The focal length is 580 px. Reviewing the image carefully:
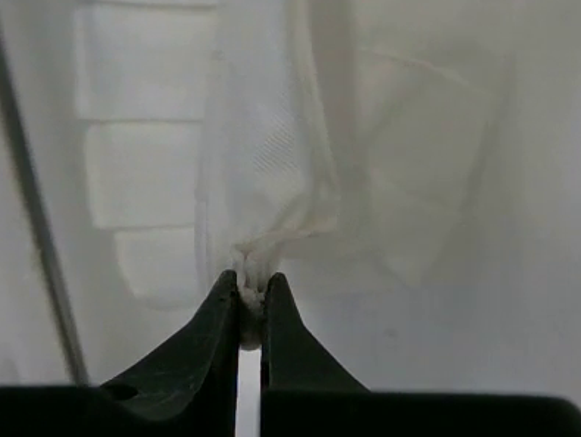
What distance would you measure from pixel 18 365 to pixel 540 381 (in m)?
0.317

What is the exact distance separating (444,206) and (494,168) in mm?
28

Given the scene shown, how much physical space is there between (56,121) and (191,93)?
8.4 cm

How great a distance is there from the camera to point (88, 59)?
0.287 m

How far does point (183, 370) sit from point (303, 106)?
137 mm

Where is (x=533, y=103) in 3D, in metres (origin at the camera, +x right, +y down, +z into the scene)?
(0.102, -0.048, 0.242)

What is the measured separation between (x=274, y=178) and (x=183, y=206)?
11.6cm

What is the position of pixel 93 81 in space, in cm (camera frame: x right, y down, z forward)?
(-10.1, -7.0, 29.0)

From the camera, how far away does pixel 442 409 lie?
3.3 centimetres

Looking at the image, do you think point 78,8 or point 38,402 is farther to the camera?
point 78,8

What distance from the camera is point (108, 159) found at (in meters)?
0.306

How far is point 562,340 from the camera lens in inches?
10.97

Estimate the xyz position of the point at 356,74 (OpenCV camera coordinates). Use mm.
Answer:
(29, -63, 251)

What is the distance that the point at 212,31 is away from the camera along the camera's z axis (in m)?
0.266

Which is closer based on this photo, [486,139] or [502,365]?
[486,139]

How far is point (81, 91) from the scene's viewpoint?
0.295 m

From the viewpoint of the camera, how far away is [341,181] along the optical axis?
0.269 meters

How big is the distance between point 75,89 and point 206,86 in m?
0.077

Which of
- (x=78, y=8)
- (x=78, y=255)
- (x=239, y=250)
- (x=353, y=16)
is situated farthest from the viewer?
(x=78, y=255)

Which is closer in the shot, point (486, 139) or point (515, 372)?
point (486, 139)

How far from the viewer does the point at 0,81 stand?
1.012 feet

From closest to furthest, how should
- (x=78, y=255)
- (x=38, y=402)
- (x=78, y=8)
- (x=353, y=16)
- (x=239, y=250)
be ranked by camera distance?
(x=38, y=402), (x=239, y=250), (x=353, y=16), (x=78, y=8), (x=78, y=255)

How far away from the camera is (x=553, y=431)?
3.3 cm
